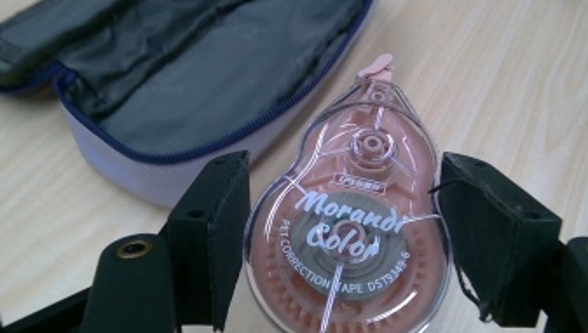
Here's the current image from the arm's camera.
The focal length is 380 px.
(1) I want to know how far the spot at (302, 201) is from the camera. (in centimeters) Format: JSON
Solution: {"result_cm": 9.1}
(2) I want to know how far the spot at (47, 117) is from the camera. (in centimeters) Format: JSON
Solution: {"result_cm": 24.0}
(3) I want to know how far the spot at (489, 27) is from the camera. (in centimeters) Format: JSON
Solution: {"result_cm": 26.5}
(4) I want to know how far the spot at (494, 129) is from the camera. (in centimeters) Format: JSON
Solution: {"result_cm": 21.6}
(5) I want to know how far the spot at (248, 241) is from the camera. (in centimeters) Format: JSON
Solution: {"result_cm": 9.2}
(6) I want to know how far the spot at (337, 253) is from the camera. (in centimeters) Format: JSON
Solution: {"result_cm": 8.4}
